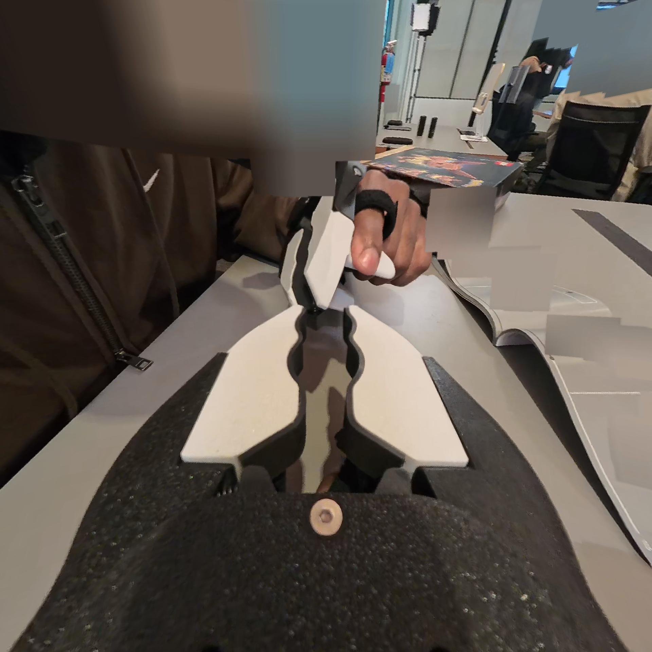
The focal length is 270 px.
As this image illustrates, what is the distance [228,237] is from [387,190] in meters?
0.272

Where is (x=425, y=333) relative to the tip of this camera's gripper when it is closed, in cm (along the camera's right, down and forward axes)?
(10.4, 1.7, 14.1)

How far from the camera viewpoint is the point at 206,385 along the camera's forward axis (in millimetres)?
82

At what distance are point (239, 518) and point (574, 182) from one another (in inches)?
98.83

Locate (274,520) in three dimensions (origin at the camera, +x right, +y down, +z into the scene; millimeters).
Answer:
(-9, 35, 49)

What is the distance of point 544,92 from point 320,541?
4.595m

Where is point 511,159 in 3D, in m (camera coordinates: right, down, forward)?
(2.356, -2.110, 3.472)

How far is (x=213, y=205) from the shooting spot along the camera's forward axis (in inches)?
12.11

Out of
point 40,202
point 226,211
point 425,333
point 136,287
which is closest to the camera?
point 40,202

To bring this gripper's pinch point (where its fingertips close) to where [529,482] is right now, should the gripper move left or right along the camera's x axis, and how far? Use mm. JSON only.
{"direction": "right", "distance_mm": 45}

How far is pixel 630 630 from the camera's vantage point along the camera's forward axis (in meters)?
0.132

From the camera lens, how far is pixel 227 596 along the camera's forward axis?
0.041m

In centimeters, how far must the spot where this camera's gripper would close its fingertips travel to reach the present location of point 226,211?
29.0

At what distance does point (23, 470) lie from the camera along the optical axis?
18.0 centimetres

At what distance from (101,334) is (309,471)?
0.635 ft

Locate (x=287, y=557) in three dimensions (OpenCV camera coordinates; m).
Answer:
(-0.006, 0.038, 0.045)

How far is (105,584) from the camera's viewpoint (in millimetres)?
41

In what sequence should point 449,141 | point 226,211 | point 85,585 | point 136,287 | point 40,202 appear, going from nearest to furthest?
point 85,585 → point 40,202 → point 136,287 → point 226,211 → point 449,141

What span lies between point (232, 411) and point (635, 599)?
22.8 centimetres

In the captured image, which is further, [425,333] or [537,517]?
[425,333]

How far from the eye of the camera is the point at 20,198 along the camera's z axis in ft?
0.489

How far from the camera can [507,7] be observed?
2.273 metres

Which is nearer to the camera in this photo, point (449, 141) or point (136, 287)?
point (136, 287)

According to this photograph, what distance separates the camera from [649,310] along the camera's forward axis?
322 mm

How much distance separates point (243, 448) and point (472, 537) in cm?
4.9

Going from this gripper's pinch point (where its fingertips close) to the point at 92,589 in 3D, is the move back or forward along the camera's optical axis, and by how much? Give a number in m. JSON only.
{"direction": "back", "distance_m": 0.101}
